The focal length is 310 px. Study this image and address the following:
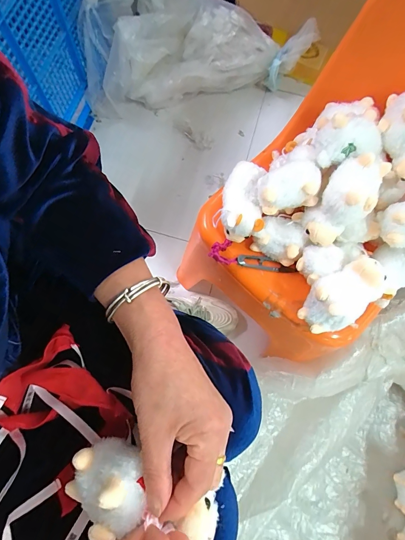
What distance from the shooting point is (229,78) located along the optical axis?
2.902 feet

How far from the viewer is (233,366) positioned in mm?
334

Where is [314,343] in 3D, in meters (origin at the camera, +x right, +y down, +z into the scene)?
(0.173, 0.114, 0.482)

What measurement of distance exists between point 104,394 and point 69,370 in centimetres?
4.3

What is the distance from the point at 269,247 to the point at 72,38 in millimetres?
749

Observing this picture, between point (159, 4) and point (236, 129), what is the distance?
37.7 centimetres

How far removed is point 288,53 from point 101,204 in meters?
0.900

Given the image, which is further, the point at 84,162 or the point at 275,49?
the point at 275,49

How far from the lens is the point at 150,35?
77.9 centimetres

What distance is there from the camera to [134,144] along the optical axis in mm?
951

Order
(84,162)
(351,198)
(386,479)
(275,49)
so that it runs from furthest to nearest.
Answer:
(275,49), (386,479), (351,198), (84,162)

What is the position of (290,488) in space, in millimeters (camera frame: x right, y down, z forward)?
(149, 370, 529)

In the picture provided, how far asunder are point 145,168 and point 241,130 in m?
0.315

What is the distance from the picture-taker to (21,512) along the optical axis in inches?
10.83

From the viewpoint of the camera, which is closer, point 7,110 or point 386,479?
point 7,110

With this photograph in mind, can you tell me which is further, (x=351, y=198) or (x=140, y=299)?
(x=351, y=198)

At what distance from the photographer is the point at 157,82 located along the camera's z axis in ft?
2.762

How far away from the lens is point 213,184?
0.895 m

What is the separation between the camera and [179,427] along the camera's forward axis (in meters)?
0.228

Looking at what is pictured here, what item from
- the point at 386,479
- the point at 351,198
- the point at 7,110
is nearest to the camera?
the point at 7,110

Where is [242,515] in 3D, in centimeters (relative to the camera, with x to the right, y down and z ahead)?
(6.7, 41.2, 52.3)

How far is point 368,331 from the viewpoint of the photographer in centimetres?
58.0

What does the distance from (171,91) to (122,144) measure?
213 mm
